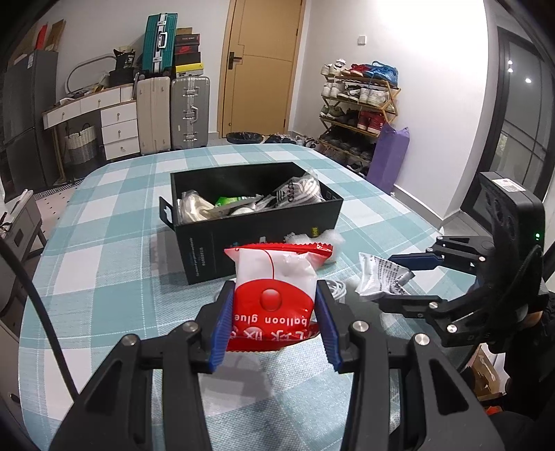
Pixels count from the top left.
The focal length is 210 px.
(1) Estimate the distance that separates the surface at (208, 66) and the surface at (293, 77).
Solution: 1.05 m.
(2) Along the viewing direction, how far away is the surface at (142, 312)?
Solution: 0.16 m.
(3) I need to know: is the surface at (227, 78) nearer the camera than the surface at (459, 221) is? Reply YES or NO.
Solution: NO.
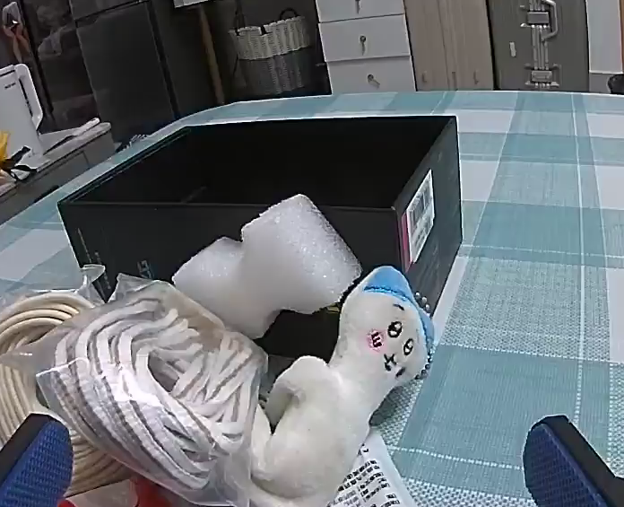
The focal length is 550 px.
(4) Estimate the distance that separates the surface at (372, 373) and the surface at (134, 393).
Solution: 0.08 m.
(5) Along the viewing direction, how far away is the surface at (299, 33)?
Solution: 2.10 m.
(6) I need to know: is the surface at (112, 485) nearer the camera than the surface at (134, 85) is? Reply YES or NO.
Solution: YES.
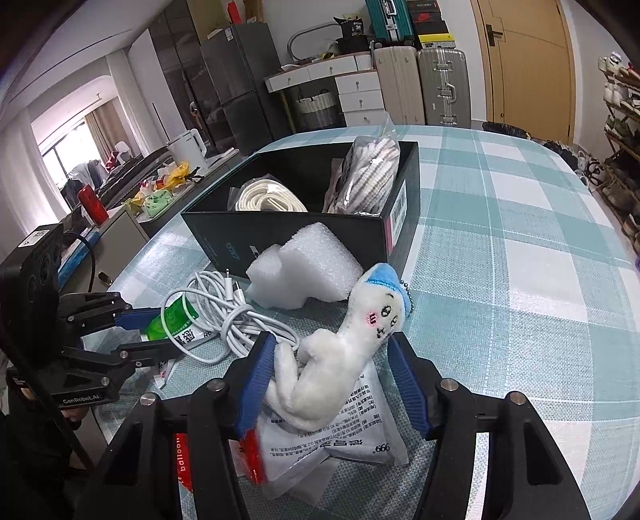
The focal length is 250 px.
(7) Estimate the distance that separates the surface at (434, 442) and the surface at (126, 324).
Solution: 0.24 m.
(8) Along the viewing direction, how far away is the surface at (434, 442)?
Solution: 0.10 m.
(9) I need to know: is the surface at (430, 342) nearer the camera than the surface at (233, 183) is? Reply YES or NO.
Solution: YES.
